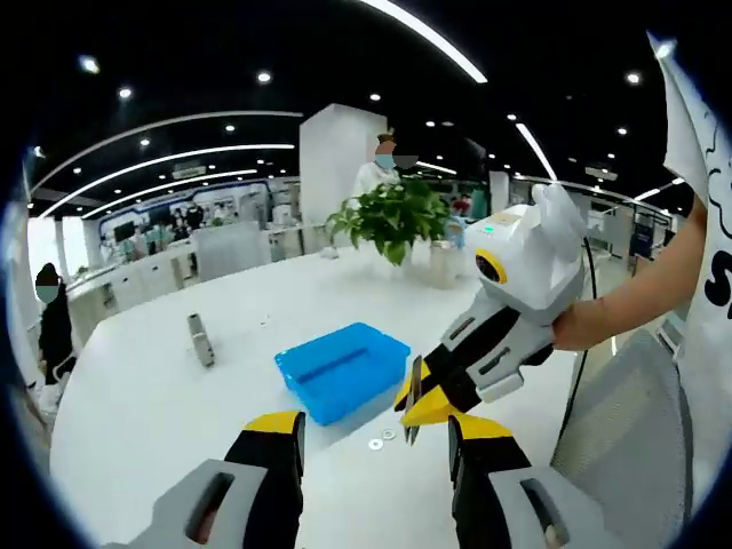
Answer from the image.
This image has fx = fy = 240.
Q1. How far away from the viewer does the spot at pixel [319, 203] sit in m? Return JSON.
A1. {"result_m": 3.28}

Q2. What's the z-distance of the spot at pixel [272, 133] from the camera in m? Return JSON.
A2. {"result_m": 3.41}

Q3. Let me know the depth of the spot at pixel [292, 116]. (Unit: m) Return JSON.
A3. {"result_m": 2.86}

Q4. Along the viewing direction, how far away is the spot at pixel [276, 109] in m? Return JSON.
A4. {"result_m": 2.56}

